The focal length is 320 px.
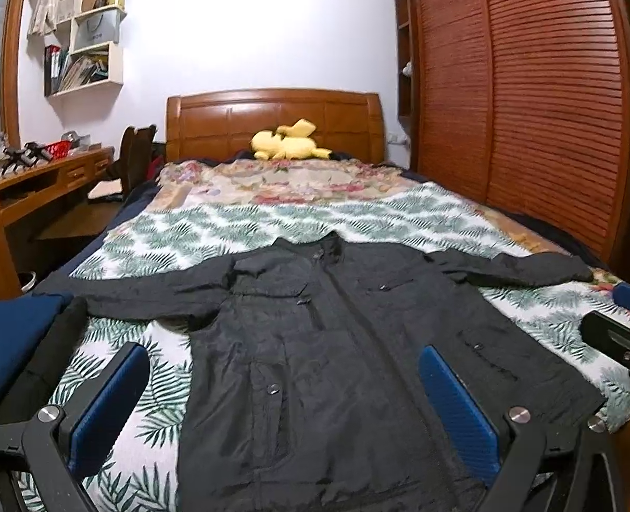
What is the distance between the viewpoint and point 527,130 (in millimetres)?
917

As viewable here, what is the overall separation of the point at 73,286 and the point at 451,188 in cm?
158.2

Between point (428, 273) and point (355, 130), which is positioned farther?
point (355, 130)

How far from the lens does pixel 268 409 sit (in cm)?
29.9

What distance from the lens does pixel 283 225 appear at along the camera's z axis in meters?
0.923

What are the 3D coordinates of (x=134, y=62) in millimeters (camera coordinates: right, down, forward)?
(-1158, -1292, 1597)

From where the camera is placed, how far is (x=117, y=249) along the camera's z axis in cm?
72.6

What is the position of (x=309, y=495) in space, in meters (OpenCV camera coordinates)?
(0.000, 0.198, 0.213)

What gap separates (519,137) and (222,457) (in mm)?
1279

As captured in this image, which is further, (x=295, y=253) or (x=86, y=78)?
(x=86, y=78)

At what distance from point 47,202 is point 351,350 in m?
1.425

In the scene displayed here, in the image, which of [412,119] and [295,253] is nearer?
[295,253]

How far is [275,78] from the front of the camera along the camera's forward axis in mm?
1869

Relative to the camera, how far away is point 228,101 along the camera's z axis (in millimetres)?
1815

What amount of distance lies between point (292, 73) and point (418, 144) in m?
0.932

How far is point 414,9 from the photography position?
1.436 metres

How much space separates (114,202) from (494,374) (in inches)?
64.13

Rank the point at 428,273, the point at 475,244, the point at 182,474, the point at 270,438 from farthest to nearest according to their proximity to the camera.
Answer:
the point at 475,244
the point at 428,273
the point at 270,438
the point at 182,474

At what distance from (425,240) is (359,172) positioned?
976 millimetres

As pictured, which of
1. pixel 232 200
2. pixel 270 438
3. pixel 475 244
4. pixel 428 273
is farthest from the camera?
pixel 232 200

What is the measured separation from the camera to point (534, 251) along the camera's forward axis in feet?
2.312

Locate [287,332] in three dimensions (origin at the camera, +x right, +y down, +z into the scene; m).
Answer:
(-0.038, 0.107, 0.445)

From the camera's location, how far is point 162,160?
1695mm
